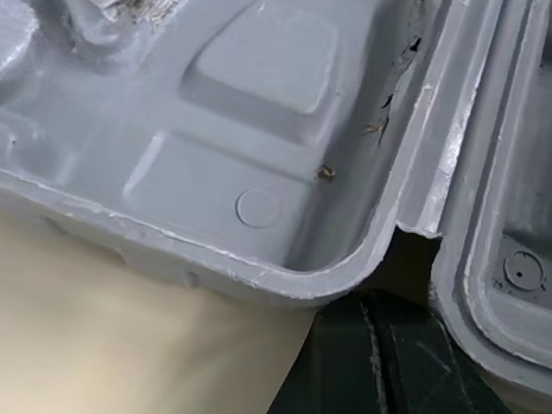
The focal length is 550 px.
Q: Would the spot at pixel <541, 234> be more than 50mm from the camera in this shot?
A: yes
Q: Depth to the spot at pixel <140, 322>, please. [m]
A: 0.09m
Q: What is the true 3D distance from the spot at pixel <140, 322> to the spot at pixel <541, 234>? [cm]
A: 8cm
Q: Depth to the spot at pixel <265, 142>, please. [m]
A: 0.11m
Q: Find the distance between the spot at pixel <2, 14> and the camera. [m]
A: 0.11m
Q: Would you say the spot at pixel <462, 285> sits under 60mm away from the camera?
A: no
